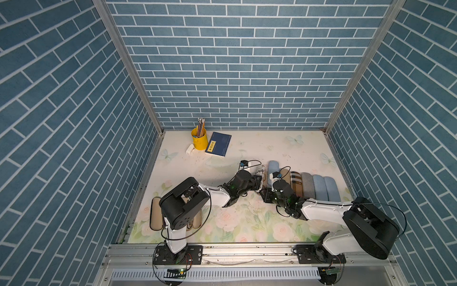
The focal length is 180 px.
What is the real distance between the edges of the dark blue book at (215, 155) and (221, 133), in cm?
17.4
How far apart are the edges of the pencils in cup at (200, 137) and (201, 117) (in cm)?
12.3
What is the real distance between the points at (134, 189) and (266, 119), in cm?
90.4
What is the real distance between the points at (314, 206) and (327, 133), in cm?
83.4
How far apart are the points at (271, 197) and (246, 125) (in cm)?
59.6
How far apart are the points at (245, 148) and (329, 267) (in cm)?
71.5
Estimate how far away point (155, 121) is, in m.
1.179
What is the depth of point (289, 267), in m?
0.730
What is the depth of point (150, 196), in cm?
92.5
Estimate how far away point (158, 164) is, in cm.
105.9
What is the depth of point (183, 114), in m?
1.166
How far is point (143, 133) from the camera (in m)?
1.047
